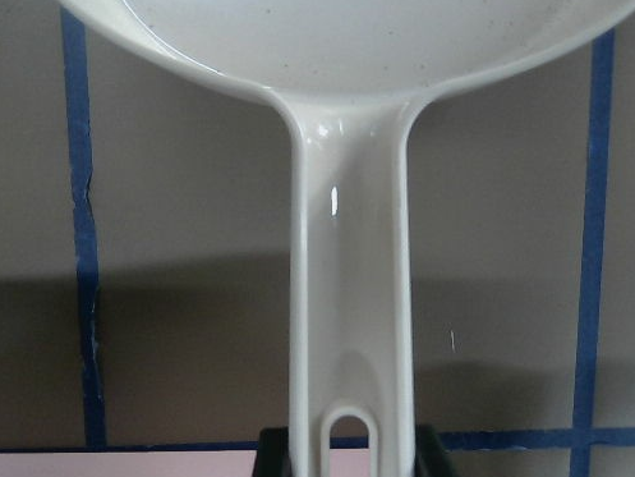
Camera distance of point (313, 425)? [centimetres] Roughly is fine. 14 centimetres
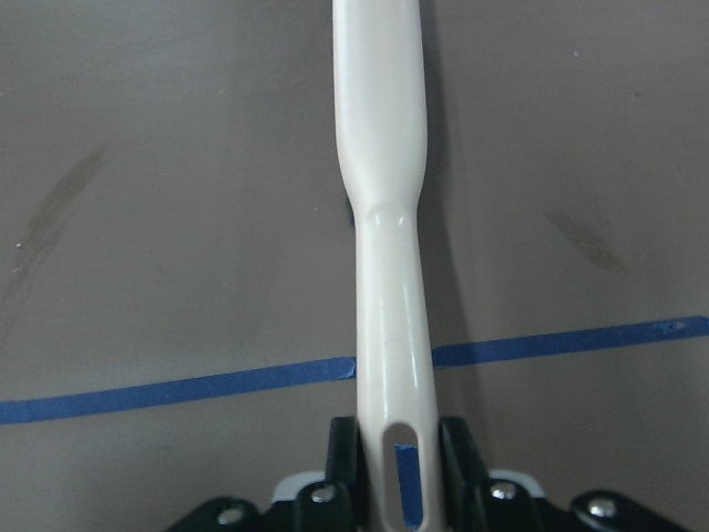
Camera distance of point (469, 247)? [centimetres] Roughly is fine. 26 centimetres
